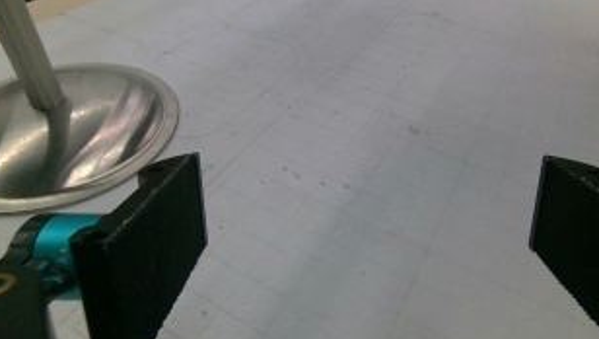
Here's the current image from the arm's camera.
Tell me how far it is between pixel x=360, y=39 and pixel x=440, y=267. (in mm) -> approximately 255mm
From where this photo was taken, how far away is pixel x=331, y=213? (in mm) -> approximately 239mm
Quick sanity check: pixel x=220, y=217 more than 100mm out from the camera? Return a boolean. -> true
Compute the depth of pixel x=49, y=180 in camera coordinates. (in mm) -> approximately 246mm
